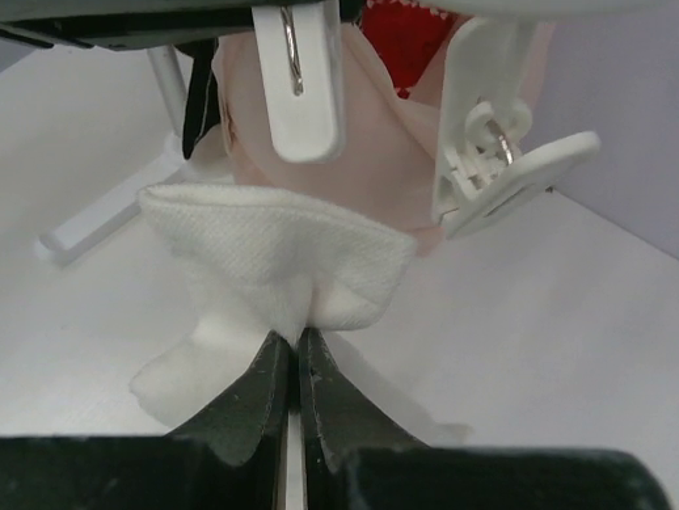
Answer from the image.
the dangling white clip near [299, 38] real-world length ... 3.1 centimeters
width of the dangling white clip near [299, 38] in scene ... 1.7 centimeters
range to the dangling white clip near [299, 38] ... 10.3 centimeters
